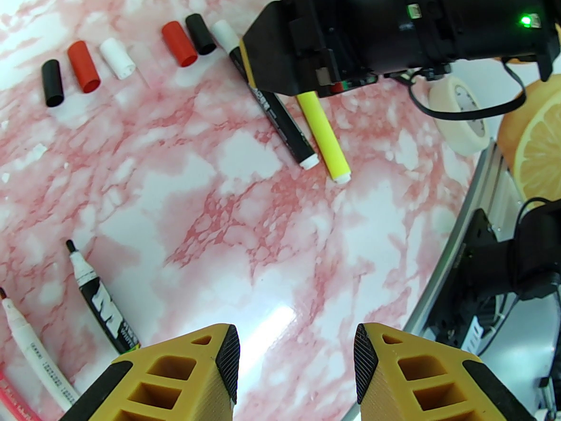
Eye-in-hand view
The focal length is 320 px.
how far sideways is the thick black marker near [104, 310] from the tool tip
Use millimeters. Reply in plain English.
The off-center distance of the thick black marker near [104, 310] from the gripper centerline is 93 mm to the left.

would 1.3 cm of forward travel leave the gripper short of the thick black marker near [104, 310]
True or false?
True.

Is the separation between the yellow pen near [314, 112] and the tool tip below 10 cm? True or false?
False.

